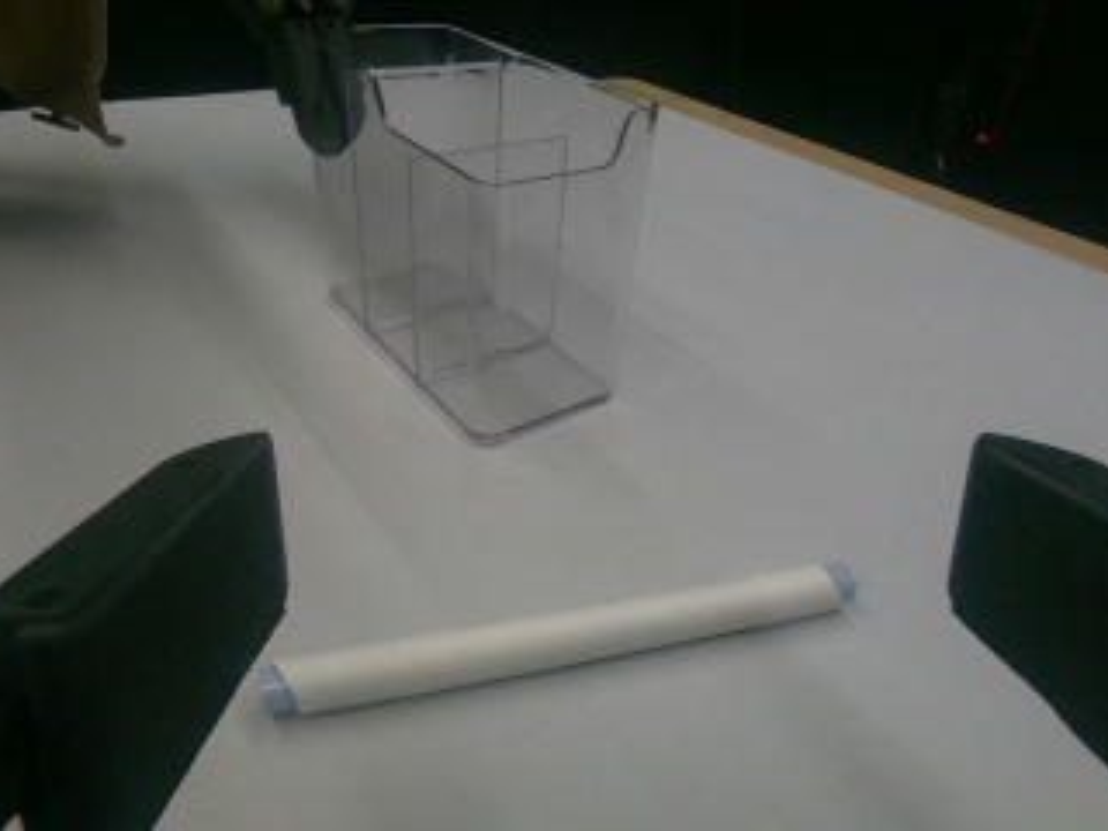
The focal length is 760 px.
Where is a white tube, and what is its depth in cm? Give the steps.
Pixel: (438, 663)
Endpoints: (266, 692), (852, 588)
Span in the image = sqrt((852 - 266)^2 + (692 - 588)^2) = 595 px
Actual span: about 14.6 cm
Depth = focal length * actual span / span in the image = 760 * 14.6 / 595 = 18.6 cm
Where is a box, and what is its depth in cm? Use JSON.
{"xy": [503, 251], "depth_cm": 20.9}
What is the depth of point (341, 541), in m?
0.212
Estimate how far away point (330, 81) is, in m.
0.250
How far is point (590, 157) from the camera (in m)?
0.241
